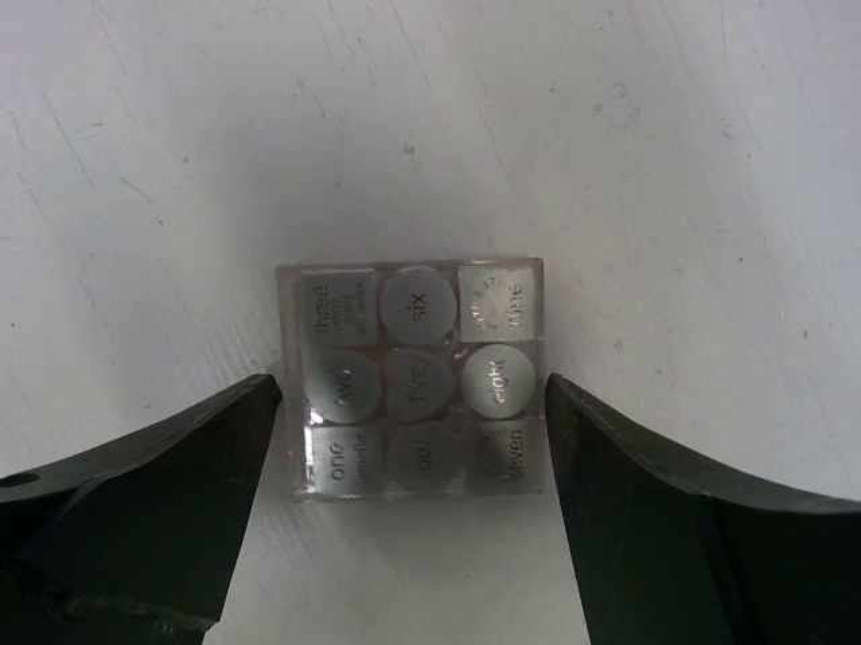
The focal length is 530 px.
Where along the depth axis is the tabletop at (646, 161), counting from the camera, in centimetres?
14.3 centimetres.
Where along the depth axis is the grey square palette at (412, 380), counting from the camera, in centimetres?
13.5 centimetres.
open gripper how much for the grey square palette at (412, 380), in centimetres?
6.6 centimetres.
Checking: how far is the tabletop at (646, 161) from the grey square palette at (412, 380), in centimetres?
8.7 centimetres.
